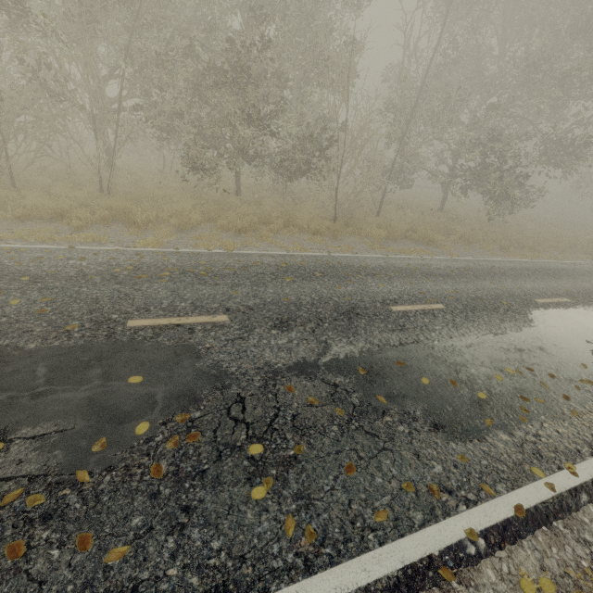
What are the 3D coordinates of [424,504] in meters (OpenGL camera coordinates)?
(1.26, -2.04, -2.90)

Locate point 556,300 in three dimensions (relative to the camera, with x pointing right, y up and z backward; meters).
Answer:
(7.47, -0.12, -8.52)

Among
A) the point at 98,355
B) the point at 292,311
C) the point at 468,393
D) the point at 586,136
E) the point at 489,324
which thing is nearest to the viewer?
the point at 98,355

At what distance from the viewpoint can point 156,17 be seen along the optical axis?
11008 millimetres

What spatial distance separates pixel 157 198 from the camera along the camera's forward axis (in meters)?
12.4

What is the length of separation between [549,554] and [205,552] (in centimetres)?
318

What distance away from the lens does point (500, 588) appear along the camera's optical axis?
2.52 m

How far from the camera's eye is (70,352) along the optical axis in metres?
3.80

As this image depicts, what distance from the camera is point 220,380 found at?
3.80m

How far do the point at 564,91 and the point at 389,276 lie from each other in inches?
681

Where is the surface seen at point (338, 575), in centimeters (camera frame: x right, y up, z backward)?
(33, -219, -232)

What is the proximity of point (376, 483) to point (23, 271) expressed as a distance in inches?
266

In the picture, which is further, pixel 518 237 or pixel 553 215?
pixel 553 215

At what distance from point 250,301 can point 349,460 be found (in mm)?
3359

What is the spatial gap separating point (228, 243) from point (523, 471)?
816 centimetres

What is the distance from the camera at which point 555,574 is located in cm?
268

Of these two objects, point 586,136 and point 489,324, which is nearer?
point 489,324

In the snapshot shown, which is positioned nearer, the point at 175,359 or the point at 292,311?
the point at 175,359

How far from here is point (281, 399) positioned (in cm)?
370

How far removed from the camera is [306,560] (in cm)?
237

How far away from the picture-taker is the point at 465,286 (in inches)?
331

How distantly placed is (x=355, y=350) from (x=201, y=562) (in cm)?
328

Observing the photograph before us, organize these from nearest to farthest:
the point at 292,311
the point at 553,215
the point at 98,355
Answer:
the point at 98,355 < the point at 292,311 < the point at 553,215
